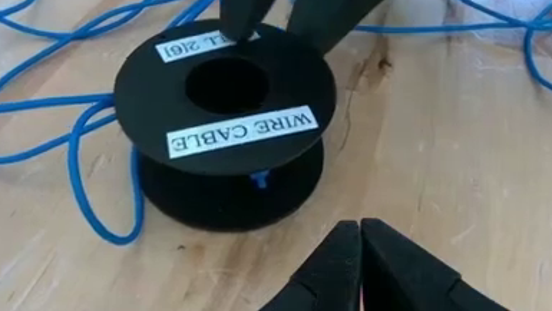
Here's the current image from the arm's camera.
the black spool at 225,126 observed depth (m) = 0.135
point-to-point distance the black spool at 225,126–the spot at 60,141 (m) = 0.071
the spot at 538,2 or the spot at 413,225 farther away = spot at 538,2
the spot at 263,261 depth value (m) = 0.145
